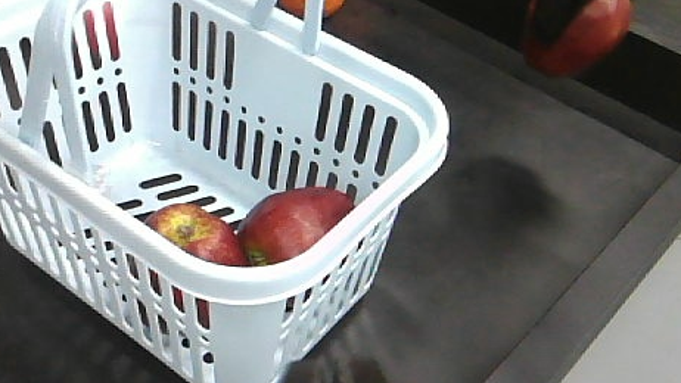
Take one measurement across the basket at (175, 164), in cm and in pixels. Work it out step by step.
Physical size: about 24.5 cm
Opposite edges: (25, 255), (363, 53)
Apparent size = sqrt((363 - 25)^2 + (255 - 53)^2) = 394 px
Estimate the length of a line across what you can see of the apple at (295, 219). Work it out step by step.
Physical size: about 7.6 cm
Opposite edges: (242, 243), (349, 196)
Apparent size = sqrt((349 - 242)^2 + (243 - 196)^2) = 117 px
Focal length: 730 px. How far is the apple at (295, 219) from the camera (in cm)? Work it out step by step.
Distance = focal length * physical size / apparent size = 730 * 7.6 / 117 = 47.4 cm
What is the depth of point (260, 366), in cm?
40.0
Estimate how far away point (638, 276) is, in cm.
47.2
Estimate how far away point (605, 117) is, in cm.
68.8
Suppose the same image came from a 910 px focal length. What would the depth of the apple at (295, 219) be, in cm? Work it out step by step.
Distance = focal length * physical size / apparent size = 910 * 7.6 / 117 = 59.1 cm
